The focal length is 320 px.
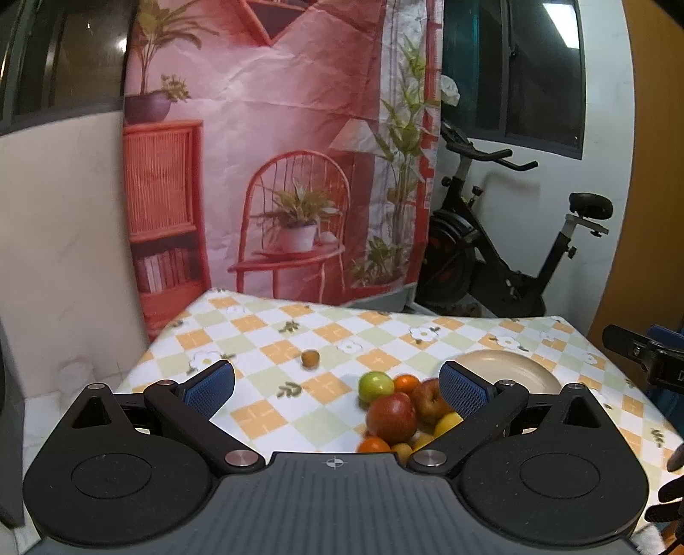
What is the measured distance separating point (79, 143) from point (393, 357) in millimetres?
1102

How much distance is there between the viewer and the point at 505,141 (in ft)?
4.765

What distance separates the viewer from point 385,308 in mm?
1485

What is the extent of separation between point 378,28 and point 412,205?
2.540 ft

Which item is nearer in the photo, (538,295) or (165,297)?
(165,297)

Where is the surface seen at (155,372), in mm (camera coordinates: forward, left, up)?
(422, 275, -128)

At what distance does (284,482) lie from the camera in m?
0.053

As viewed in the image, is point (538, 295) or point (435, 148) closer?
point (538, 295)

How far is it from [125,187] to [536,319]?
107.4cm

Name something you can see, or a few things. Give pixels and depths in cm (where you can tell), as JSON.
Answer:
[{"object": "small brown fruit", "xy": [311, 358], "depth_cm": 47.6}, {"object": "red apple", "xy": [390, 419], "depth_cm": 33.0}, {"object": "green apple", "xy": [375, 386], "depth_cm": 39.7}, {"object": "tabletop", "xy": [265, 337], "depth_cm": 54.8}, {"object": "plate", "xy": [513, 372]}]

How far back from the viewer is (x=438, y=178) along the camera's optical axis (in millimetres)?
1473

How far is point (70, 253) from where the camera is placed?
0.807 meters

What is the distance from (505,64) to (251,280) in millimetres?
1787

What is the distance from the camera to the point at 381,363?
50.5cm

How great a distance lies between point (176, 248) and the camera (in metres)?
0.786

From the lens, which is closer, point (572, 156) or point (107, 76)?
point (107, 76)

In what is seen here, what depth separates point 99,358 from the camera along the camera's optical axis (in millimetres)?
980

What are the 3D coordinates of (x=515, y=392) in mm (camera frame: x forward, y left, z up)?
(85, -56, -33)
